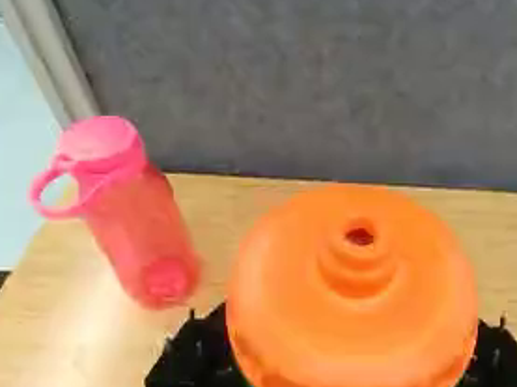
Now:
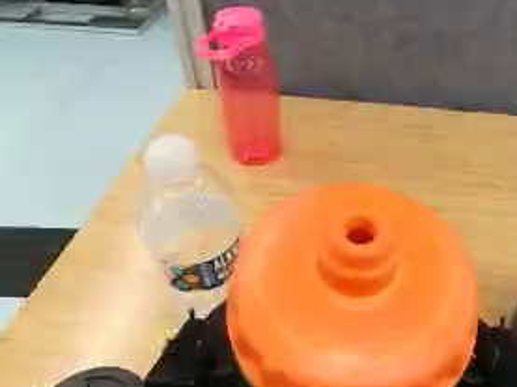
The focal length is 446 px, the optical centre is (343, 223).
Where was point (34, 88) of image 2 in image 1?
out of view
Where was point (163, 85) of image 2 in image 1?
hidden
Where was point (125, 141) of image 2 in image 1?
hidden
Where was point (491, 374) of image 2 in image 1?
on the gripper
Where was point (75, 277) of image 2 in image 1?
out of view
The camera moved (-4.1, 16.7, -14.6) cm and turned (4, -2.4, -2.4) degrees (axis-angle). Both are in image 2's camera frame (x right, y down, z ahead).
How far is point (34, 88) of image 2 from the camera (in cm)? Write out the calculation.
Match in image 1: out of view, so can't triangulate
Depth ≈ 201.9 cm
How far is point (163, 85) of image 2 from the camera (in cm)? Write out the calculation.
Match in image 1: hidden, so can't triangulate
Depth ≈ 206.5 cm
